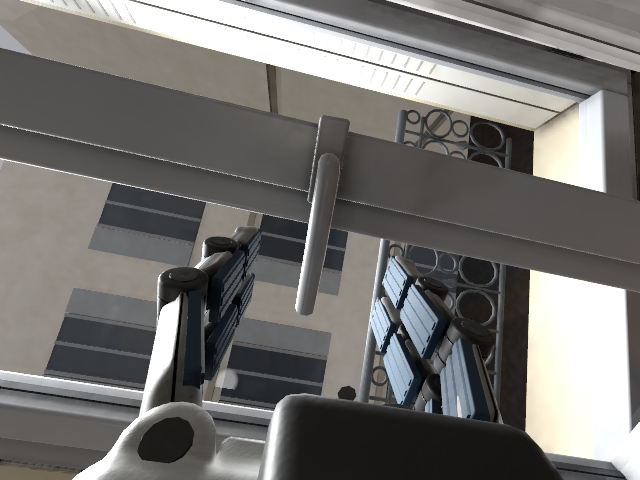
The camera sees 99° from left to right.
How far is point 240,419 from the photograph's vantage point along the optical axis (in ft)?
1.213

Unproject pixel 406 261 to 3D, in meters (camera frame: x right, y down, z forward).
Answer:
(0.048, 0.012, 0.149)

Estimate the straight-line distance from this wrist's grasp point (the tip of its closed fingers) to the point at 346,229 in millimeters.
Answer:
122

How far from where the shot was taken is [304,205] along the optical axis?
0.251 metres

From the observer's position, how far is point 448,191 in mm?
236

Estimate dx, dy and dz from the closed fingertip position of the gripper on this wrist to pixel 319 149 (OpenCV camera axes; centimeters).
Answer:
(0.0, -10.1, 6.9)

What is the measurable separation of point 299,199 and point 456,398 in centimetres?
20.0

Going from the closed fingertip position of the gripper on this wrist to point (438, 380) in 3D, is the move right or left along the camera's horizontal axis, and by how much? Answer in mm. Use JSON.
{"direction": "right", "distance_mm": 48}

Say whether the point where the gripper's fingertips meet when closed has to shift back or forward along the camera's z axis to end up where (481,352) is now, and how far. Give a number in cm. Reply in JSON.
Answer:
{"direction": "back", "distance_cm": 5.6}

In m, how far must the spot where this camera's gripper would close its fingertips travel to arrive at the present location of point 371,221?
0.129

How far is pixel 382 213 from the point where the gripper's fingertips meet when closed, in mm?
134

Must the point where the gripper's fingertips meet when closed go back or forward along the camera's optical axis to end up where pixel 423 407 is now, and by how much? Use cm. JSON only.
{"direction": "back", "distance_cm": 4.1}

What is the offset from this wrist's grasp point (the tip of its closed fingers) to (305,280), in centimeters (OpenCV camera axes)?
(-1.1, 0.3, 6.1)

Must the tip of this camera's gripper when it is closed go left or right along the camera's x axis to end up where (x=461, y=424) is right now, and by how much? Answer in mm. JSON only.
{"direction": "right", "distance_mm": 17}

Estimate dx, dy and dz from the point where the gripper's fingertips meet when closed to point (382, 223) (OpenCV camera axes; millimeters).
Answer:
(60, -44, 110)

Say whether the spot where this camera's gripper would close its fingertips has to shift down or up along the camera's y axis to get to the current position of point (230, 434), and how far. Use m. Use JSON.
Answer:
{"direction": "down", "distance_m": 0.225}

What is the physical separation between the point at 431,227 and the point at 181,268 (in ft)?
0.748

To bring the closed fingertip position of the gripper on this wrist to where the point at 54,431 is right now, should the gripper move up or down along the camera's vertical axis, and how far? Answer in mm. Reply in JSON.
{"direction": "down", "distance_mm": 211}

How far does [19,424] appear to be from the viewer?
334 mm

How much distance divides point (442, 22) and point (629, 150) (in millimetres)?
462
